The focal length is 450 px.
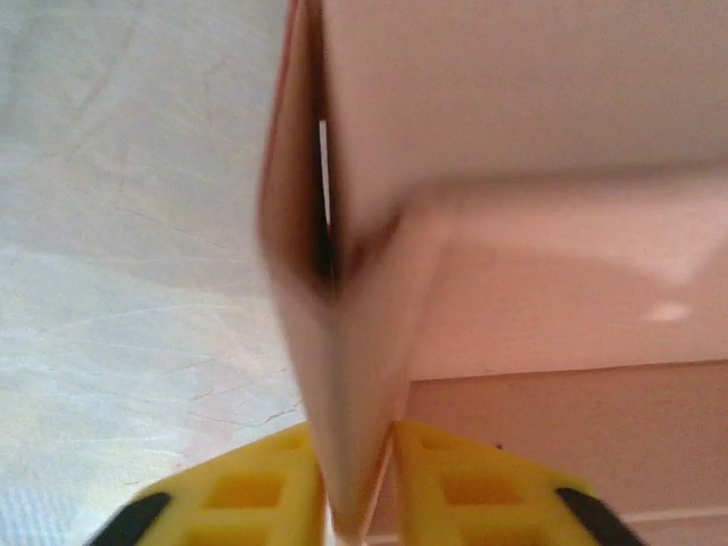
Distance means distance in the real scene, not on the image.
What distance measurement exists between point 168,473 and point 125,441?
3.5 cm

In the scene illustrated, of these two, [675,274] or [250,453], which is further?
[675,274]

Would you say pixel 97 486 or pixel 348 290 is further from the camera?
pixel 97 486

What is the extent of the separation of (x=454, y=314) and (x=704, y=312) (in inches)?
2.56

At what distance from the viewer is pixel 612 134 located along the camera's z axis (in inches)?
3.31

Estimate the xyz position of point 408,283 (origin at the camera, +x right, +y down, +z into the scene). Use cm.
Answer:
(1.2, 0.2, 10.3)

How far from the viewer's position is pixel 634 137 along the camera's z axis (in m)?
0.084

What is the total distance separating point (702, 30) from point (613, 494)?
10.1 centimetres

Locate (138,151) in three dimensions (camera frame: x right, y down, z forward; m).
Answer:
(-0.048, -0.027, 0.098)

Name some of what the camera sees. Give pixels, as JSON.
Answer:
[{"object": "paper box", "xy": [341, 374]}]

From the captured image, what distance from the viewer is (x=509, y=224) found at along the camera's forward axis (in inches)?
3.74

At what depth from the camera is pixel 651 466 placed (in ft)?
0.366

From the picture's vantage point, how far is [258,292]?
12.7cm

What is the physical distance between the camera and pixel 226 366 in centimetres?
15.4

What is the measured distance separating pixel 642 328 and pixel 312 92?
0.102 meters

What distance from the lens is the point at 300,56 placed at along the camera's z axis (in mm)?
79

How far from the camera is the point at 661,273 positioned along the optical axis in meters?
0.104
